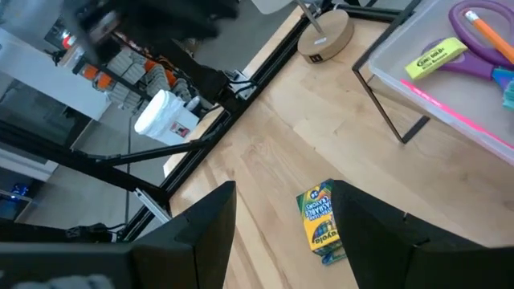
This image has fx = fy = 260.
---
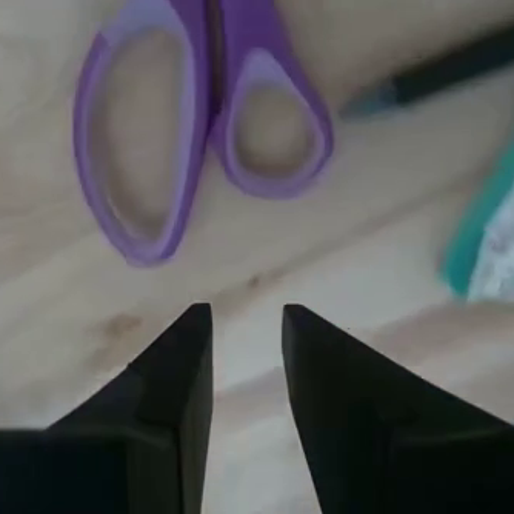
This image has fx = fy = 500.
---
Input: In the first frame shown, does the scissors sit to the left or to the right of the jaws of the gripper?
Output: right
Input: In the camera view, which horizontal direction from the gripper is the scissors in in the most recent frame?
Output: left
